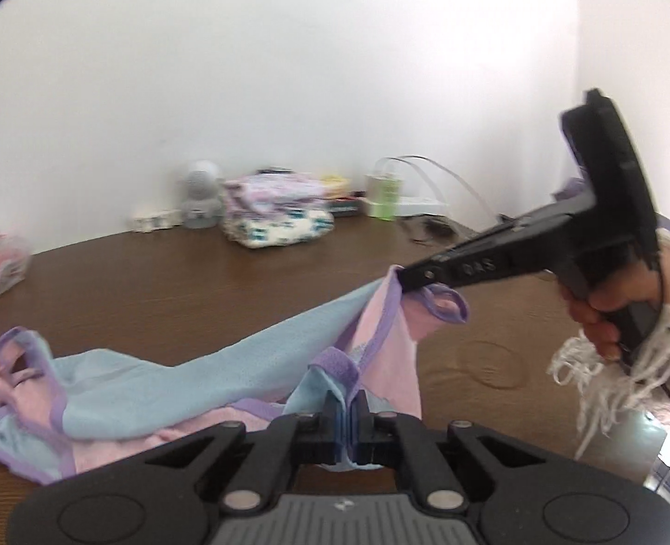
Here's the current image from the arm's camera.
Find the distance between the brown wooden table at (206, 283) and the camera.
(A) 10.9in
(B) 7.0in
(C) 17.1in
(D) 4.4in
C

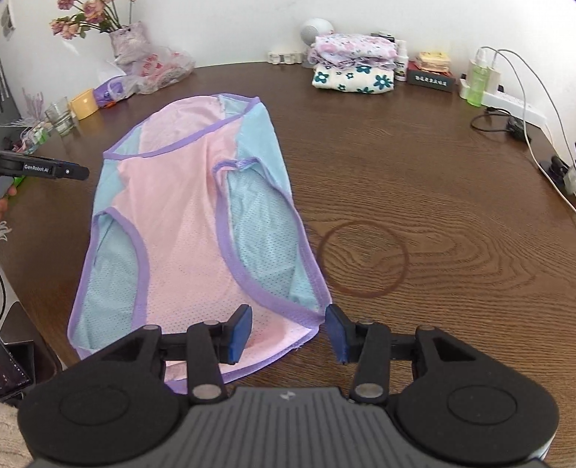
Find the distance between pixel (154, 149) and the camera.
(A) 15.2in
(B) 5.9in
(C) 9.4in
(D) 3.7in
A

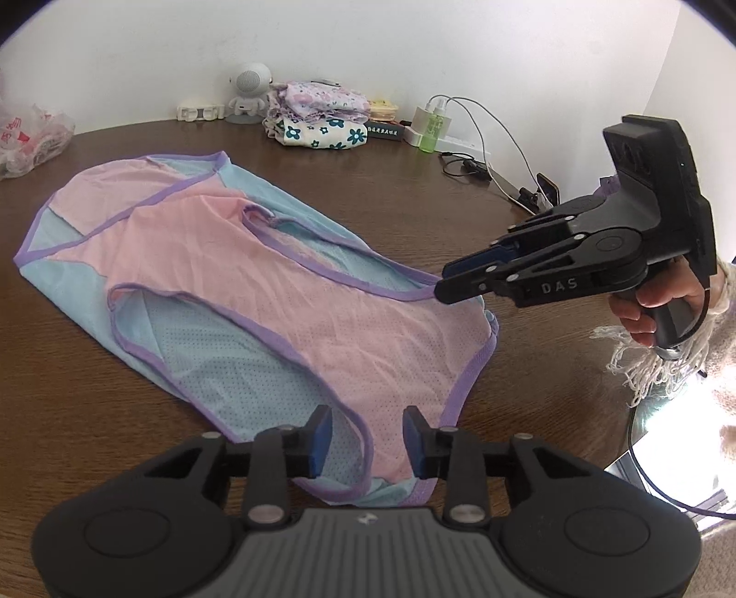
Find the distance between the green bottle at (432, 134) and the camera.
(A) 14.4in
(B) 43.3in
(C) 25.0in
C

